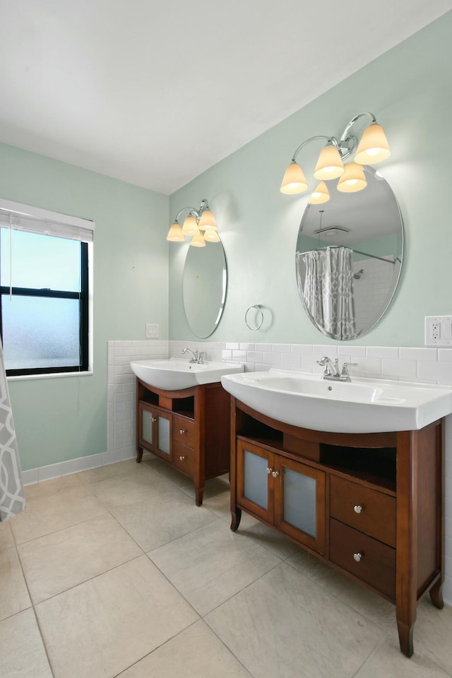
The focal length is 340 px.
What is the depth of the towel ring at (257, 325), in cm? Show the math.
Endpoints: (254, 304), (254, 331)
True size ≈ 18.7 cm
Size in the image = 331 − 304 = 27 px
Depth = focal length × true size ÷ size in the image = 340 × 18.7 ÷ 27 = 235.5 cm
